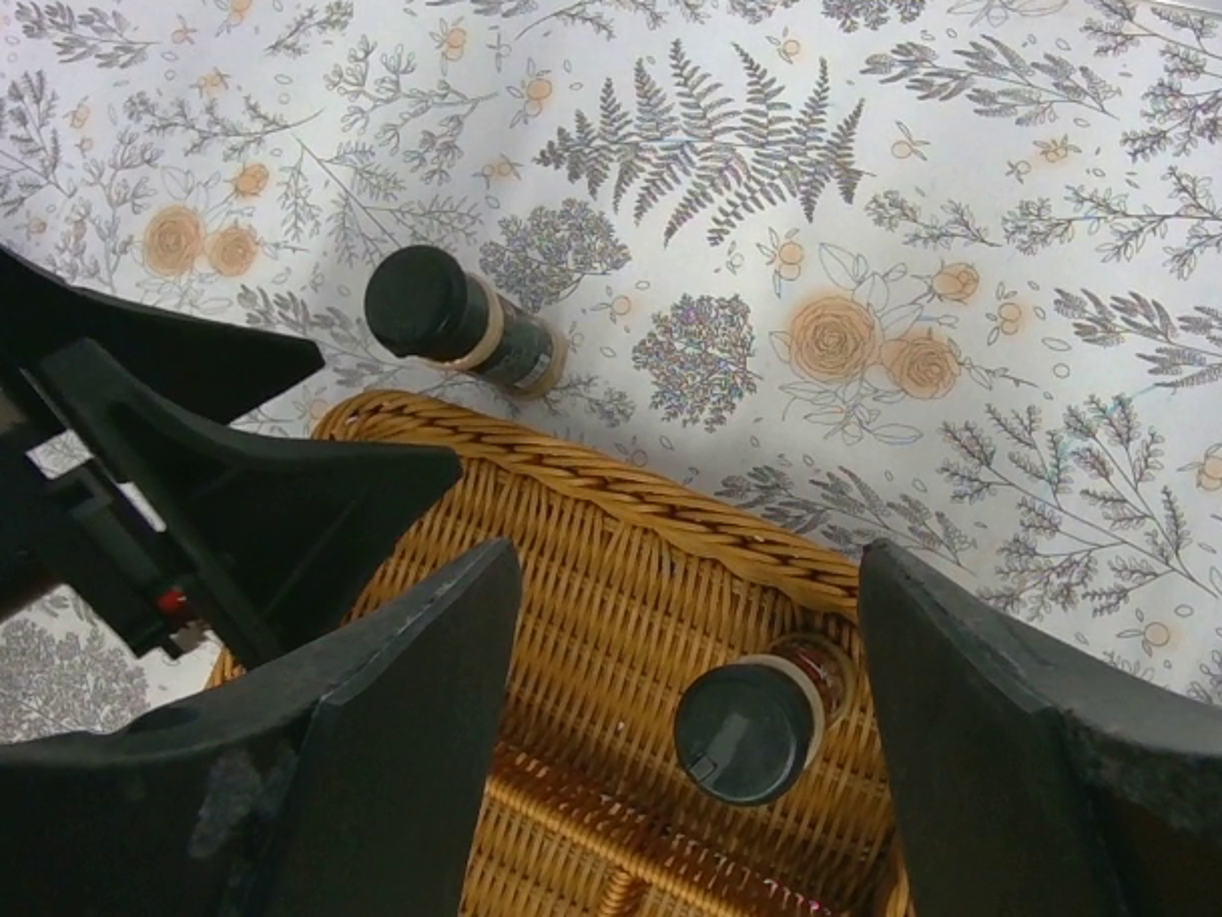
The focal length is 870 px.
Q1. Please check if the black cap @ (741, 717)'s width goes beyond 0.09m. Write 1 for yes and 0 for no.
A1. 0

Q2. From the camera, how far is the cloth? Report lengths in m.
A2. 0.367

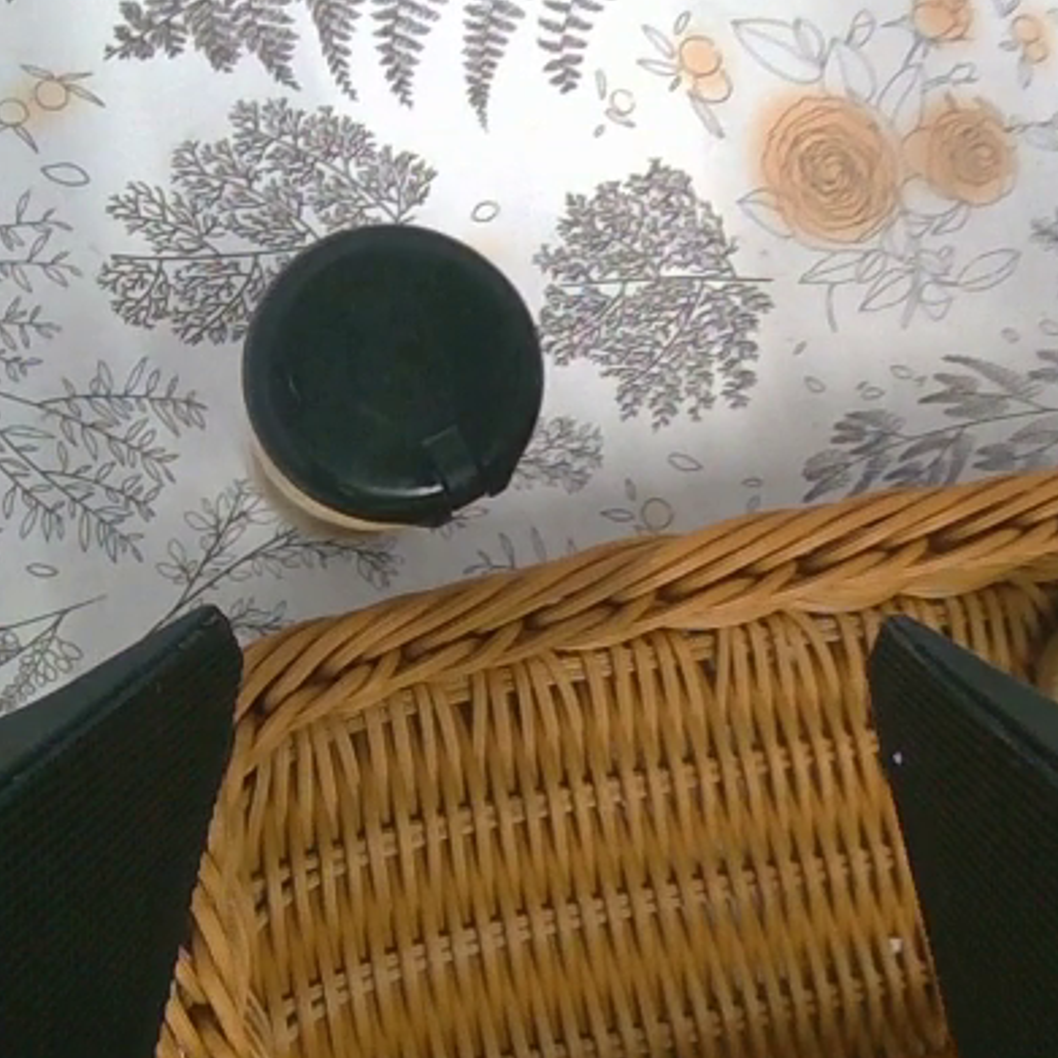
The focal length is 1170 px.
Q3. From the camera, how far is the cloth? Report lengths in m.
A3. 0.308

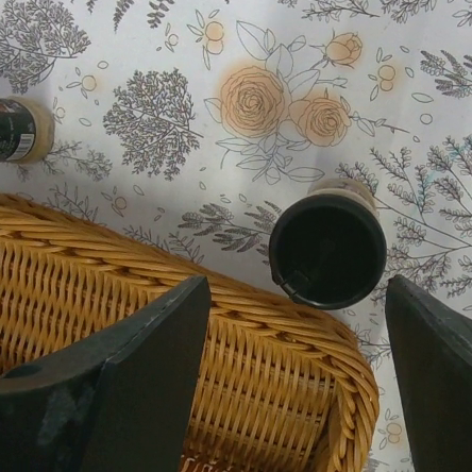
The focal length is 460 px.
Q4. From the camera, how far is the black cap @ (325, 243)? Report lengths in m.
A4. 0.157

